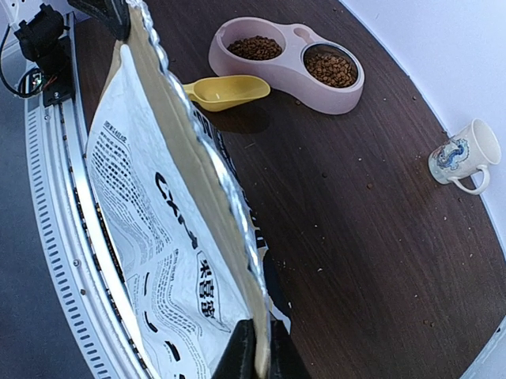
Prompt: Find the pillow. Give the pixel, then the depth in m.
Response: No pillow in view

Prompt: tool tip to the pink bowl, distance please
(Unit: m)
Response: 0.431m

